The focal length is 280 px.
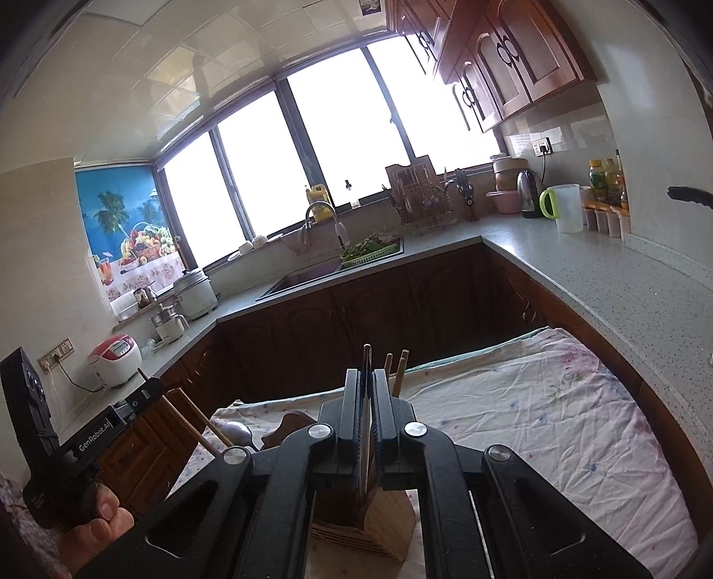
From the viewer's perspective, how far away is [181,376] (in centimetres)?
105.4

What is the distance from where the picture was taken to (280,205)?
1857 mm

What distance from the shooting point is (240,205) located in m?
1.872

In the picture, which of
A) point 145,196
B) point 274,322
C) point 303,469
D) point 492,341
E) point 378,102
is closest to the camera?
point 303,469

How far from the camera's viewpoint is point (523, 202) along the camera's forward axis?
1060 mm

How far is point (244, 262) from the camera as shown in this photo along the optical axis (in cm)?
185.7

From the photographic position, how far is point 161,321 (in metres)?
1.241

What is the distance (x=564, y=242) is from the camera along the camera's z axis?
66.3 cm

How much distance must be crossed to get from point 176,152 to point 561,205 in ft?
8.710

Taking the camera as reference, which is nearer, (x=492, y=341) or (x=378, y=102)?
(x=492, y=341)

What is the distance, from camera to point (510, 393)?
359 millimetres

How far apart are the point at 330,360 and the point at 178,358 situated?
0.778m

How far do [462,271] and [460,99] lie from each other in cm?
105.1

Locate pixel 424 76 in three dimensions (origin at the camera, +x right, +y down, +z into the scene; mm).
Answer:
(388, -1422, 1229)

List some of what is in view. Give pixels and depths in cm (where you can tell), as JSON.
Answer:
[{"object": "holder", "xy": [379, 526], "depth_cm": 16.2}, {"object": "thin metal utensil", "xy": [366, 356]}, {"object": "metal spoon bowl", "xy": [236, 430]}]

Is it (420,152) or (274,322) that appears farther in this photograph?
(420,152)

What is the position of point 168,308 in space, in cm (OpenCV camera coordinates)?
(-109.6, 1.5, 127.0)

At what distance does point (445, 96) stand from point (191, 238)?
2.284 m
